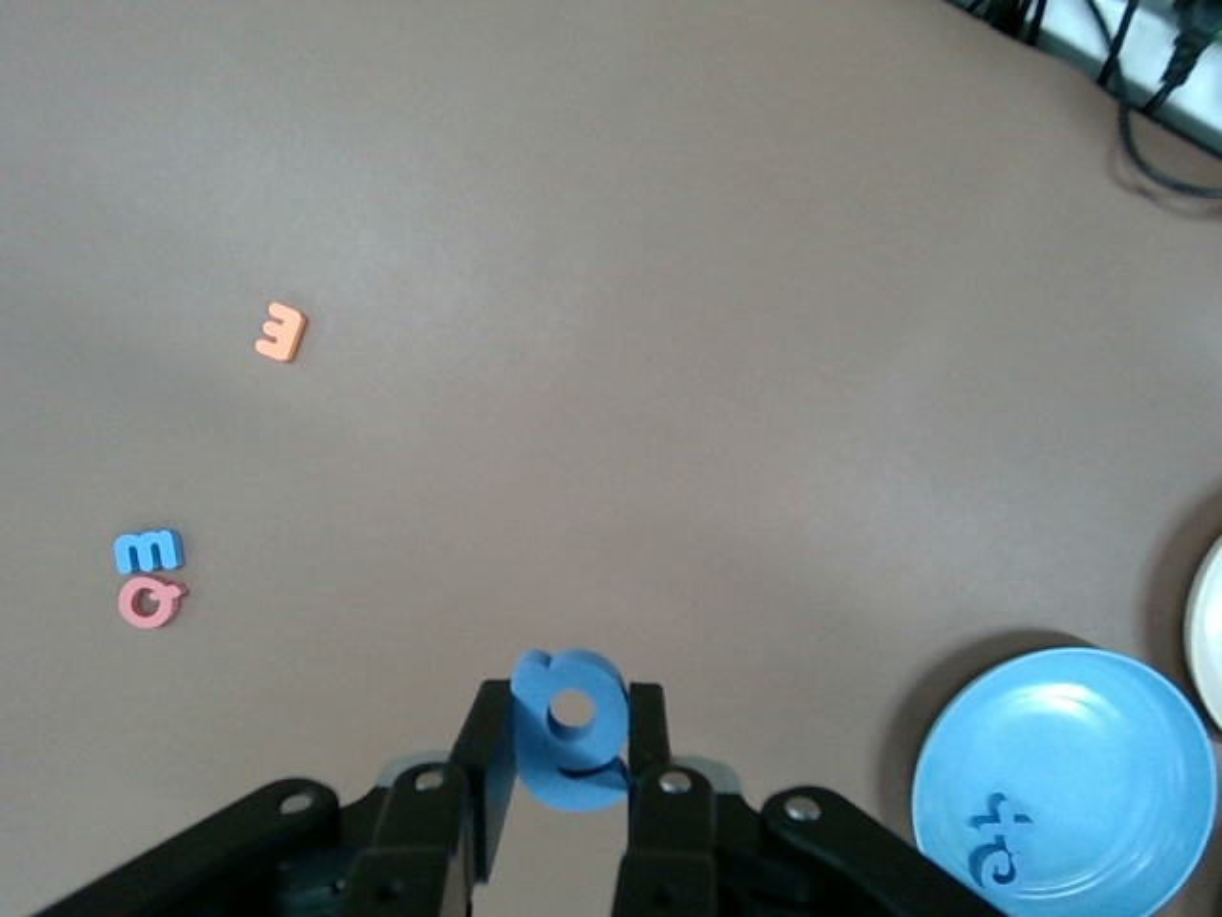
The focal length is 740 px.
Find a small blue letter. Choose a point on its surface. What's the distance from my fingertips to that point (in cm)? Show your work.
Where the fingertips would meet: pixel (570, 746), depth ≈ 16.4 cm
Small blue letter: pixel (146, 551), depth ≈ 45.1 cm
Ahead = object depth - fingertip depth = 45.1 - 16.4 = 28.7 cm
Right of the fingertips ≈ -27.9 cm
Down from the fingertips ≈ -1.0 cm
Straight-line distance = √(ahead² + right² + down²) = √(28.7² + (-27.9)² + (-1.0)²) = 40.0 cm
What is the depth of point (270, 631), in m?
0.465
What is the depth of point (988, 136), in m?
0.457
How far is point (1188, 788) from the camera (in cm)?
47.6
